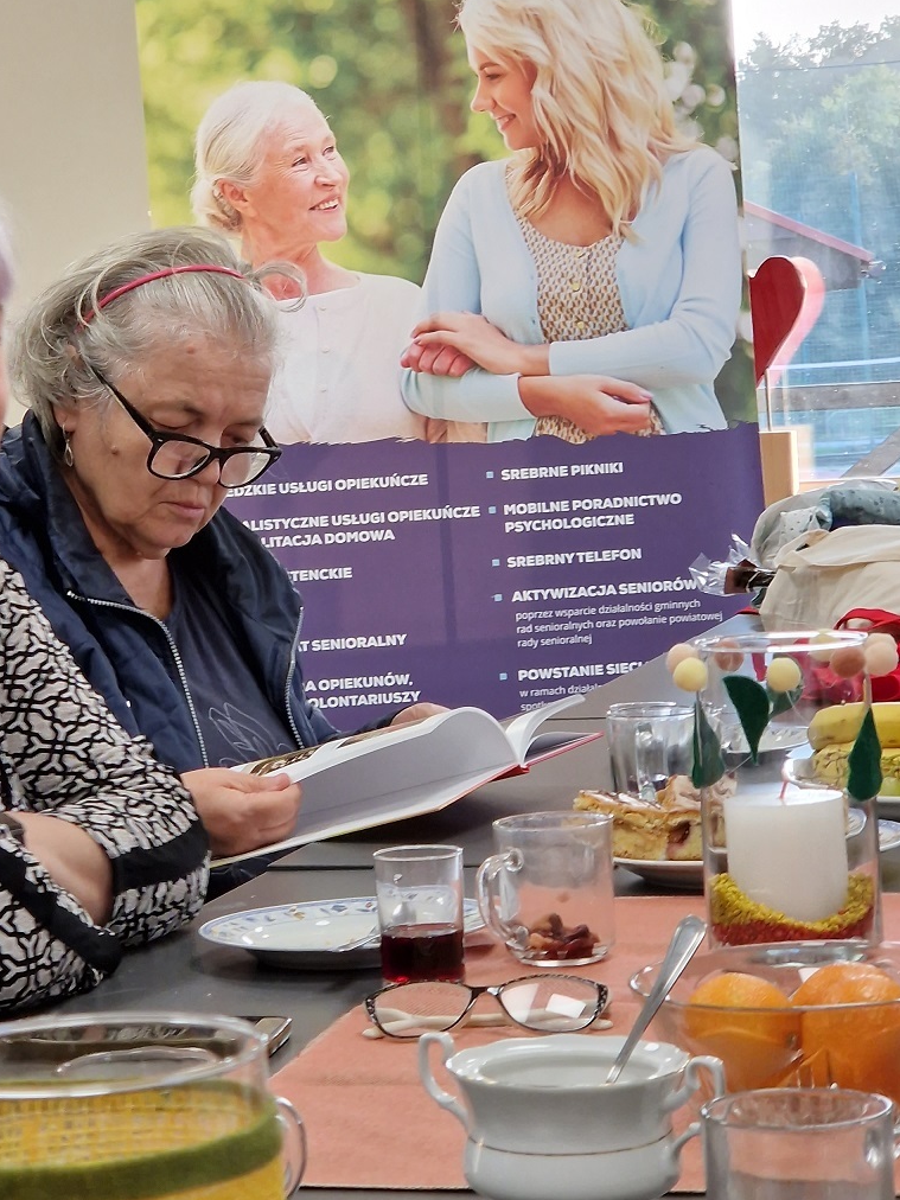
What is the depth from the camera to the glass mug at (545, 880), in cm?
138.0
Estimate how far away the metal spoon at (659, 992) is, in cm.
94.3
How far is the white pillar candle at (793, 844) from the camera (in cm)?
123.7
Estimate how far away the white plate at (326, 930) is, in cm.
149.5
